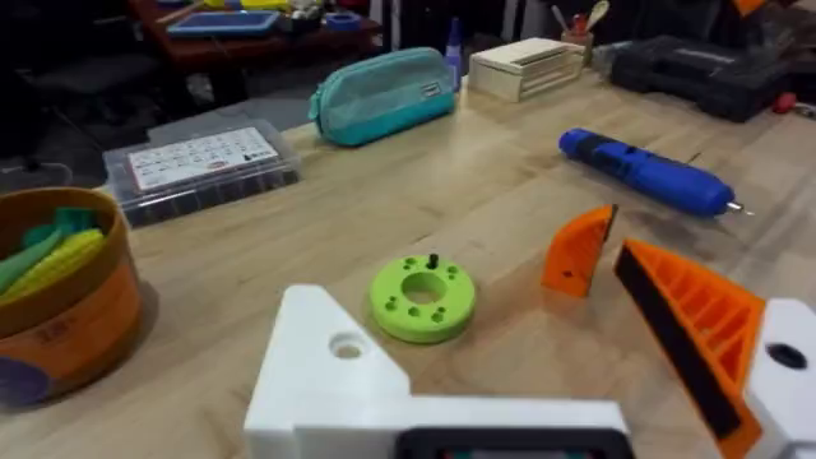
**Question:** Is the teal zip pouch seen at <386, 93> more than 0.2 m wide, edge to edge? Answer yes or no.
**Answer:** No.

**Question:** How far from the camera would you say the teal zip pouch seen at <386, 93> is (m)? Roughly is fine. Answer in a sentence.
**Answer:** The range from the camera to the teal zip pouch seen at <386, 93> is 0.66 m.

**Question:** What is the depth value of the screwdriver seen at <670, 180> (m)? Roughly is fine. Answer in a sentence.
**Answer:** The camera is separated from the screwdriver seen at <670, 180> by 0.51 m.

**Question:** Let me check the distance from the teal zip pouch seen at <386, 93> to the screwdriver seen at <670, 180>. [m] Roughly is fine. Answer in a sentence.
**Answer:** The straight-line distance between the teal zip pouch seen at <386, 93> and the screwdriver seen at <670, 180> is 0.38 m.

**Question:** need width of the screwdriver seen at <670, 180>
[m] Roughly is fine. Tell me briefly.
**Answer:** The width of the screwdriver seen at <670, 180> is 0.05 m.

